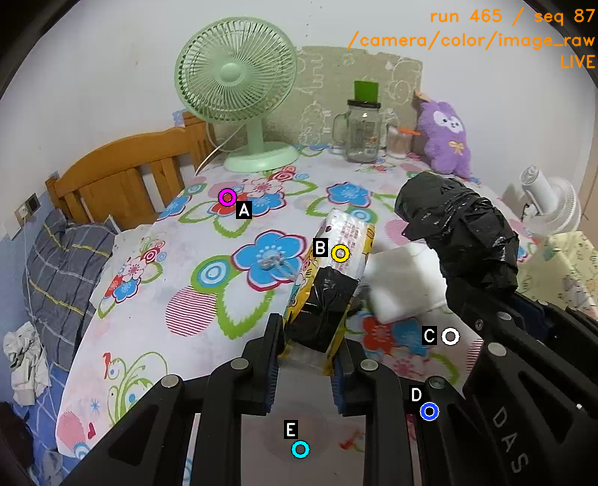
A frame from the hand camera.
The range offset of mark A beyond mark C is 19.3 centimetres.
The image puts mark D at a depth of 5.3 centimetres.
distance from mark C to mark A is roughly 37.0 centimetres
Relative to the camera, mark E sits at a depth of 11.9 centimetres.
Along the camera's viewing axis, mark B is 9.9 centimetres out.
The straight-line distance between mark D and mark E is 11.2 centimetres.
